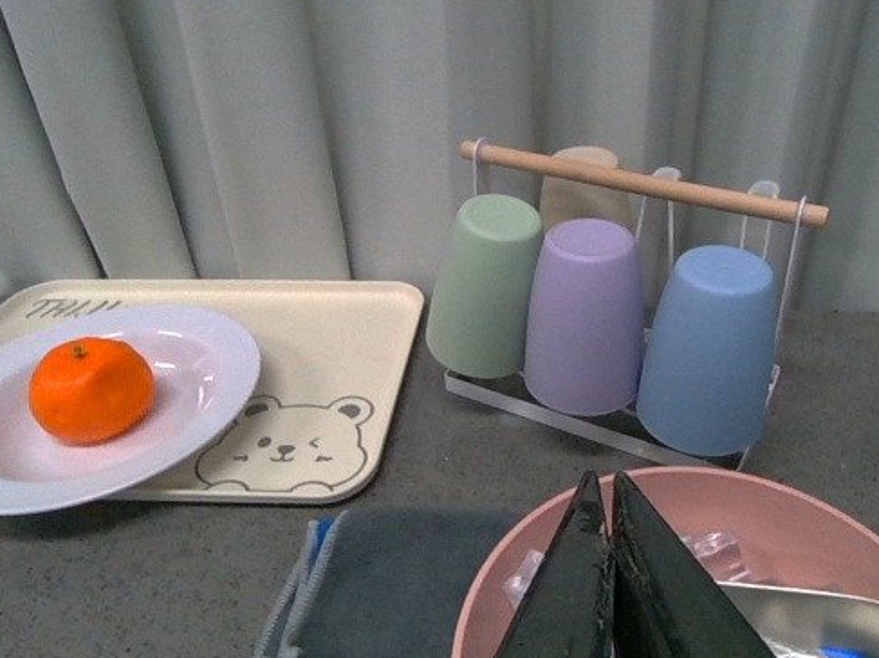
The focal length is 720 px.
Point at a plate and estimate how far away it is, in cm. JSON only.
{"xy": [11, 469], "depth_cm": 47.8}
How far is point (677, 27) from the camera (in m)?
0.562
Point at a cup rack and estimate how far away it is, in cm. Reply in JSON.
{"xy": [618, 429], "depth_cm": 51.1}
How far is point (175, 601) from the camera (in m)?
0.403
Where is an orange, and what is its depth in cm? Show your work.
Location: (91, 384)
Edges: (92, 338), (92, 442)
Apparent size = 442 - 338 = 104 px
True size ≈ 7.3 cm
Depth = focal length * true size / apparent size = 720 * 7.3 / 104 = 50.5 cm
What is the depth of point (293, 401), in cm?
55.1
